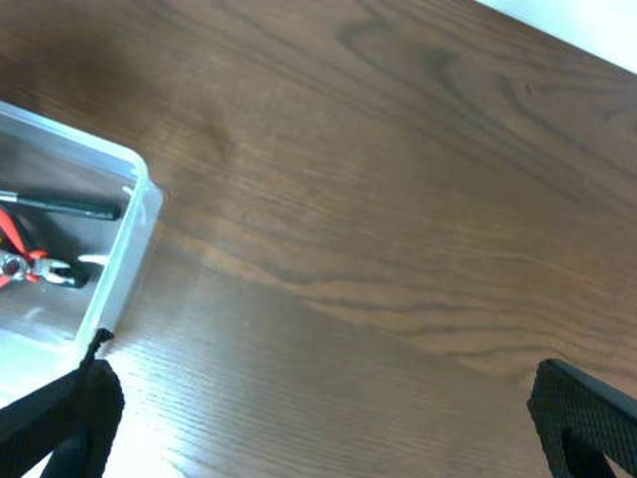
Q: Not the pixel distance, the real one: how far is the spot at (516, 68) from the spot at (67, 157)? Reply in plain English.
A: Straight-line distance, the spot at (516, 68) to the spot at (67, 157): 44.7 centimetres.
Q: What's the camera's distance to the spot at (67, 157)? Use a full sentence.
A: From the viewpoint of this photo, the spot at (67, 157) is 38.8 centimetres away.
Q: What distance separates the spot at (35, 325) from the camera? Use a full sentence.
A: The spot at (35, 325) sits 37.4 centimetres from the camera.
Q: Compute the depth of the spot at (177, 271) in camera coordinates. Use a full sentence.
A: From where the picture was taken, the spot at (177, 271) is about 39.0 centimetres away.
